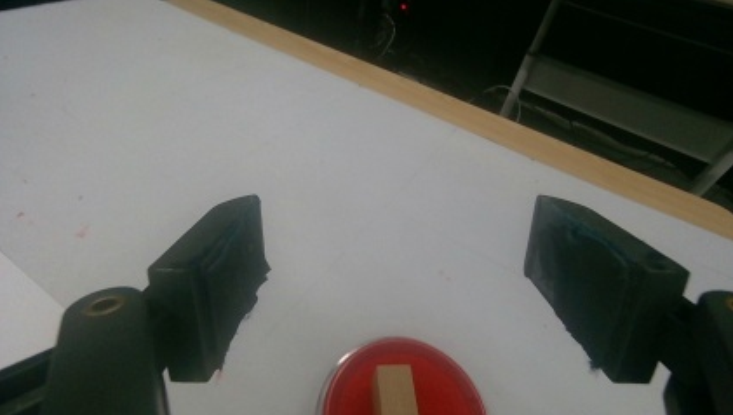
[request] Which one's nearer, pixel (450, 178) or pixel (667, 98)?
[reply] Pixel (450, 178).
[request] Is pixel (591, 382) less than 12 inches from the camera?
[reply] Yes.
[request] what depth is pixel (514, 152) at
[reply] 14.5 inches.
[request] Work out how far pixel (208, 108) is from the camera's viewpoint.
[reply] 13.7 inches.
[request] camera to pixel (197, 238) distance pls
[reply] 2.9 inches.
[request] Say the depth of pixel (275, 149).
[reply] 12.6 inches.
